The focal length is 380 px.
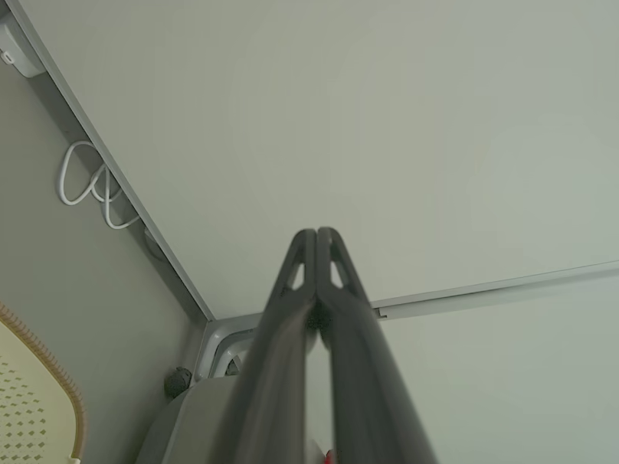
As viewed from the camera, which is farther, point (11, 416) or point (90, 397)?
point (90, 397)

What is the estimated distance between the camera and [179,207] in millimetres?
766

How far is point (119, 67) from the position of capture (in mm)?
615

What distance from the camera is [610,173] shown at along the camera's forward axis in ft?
2.191

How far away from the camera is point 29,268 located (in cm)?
59.9

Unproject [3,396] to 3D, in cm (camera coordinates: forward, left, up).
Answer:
(44.2, 35.2, -19.0)

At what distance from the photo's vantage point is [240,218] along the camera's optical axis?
2.546ft

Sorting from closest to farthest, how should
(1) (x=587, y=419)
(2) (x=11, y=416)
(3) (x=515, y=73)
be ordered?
1. (2) (x=11, y=416)
2. (3) (x=515, y=73)
3. (1) (x=587, y=419)

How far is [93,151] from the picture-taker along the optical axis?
779 millimetres

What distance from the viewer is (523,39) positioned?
550 millimetres

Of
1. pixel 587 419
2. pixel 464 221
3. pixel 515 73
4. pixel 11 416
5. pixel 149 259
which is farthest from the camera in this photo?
pixel 587 419

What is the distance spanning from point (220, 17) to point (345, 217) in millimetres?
416

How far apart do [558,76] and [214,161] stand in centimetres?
61.1

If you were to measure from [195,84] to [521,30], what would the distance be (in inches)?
20.79

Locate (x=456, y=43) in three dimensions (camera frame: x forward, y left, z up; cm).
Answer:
(56.0, -23.1, 29.7)

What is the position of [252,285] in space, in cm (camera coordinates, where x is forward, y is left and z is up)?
(88.0, 13.0, -12.2)

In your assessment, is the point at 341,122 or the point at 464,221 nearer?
the point at 341,122

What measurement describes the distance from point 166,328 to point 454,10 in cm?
85.9

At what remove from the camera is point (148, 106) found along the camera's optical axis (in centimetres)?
64.9

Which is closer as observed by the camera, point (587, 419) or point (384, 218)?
point (384, 218)

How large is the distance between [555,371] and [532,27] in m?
0.892

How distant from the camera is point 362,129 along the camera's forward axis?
65.1 cm

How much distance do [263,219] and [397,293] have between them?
36.0cm
